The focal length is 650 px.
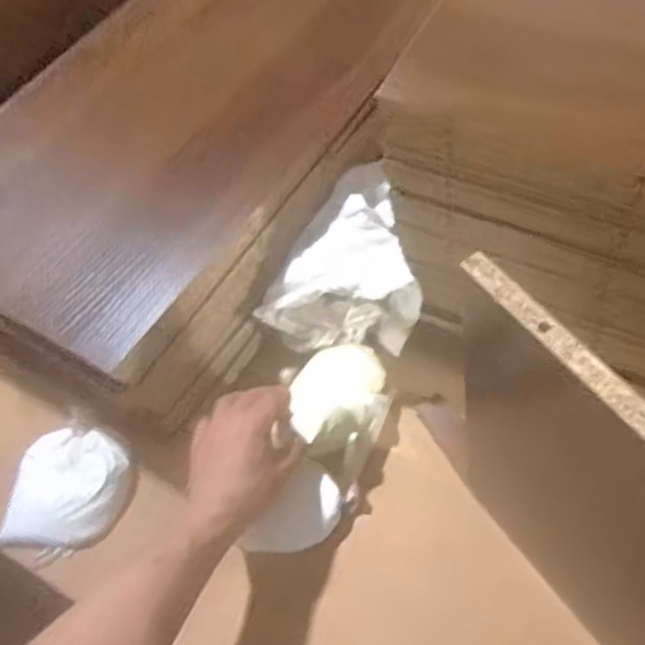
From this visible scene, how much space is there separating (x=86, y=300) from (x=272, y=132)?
0.24 m

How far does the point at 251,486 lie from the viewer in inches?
21.14

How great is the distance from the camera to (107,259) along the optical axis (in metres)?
0.61

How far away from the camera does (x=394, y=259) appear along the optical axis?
60.8 cm

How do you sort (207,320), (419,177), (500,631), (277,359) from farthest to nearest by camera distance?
(277,359), (207,320), (500,631), (419,177)

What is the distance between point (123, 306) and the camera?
582mm

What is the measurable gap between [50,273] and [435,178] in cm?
36.2

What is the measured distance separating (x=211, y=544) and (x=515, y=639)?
28.5 cm

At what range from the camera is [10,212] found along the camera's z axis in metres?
0.67

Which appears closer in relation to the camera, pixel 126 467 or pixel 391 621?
pixel 391 621

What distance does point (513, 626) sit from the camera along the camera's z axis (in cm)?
55.3

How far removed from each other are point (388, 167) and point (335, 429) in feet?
0.84

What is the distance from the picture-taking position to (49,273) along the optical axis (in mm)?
623

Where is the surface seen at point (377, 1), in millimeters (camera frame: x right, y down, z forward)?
(65, -350, 742)

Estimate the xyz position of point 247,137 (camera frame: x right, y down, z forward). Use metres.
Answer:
(-0.069, -0.180, 0.677)

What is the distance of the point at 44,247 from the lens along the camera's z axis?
25.03 inches

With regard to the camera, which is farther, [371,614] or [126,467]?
[126,467]

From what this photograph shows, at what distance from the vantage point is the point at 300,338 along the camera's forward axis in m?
0.69

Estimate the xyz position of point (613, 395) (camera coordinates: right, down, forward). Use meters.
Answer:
(0.126, 0.032, 0.265)

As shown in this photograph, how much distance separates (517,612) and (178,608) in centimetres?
30.1

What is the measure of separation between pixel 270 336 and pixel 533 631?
0.41 metres

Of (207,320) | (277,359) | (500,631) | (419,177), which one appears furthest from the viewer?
(277,359)

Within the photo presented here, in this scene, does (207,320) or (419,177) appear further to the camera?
(207,320)
